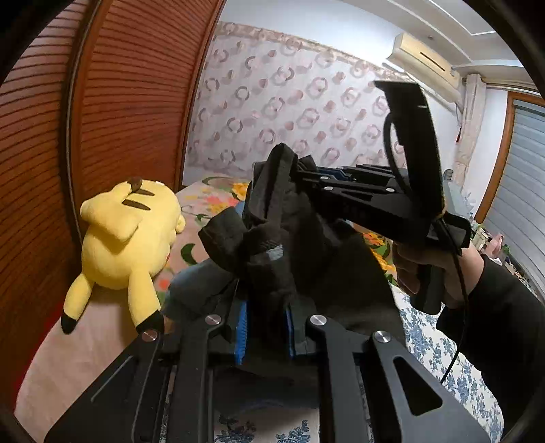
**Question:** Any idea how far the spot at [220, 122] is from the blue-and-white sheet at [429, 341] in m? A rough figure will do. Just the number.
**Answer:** 2.05

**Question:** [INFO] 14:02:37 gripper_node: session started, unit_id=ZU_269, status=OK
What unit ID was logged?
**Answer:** ZU_269

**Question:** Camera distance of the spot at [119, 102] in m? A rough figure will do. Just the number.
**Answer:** 0.43

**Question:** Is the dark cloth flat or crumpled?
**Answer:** Crumpled

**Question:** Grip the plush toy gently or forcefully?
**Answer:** Gently

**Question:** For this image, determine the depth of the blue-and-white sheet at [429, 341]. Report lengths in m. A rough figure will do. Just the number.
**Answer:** 0.26

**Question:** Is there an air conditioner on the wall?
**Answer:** Yes, high up on the wall.

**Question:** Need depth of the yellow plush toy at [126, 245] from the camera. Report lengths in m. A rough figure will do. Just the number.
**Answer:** 0.36

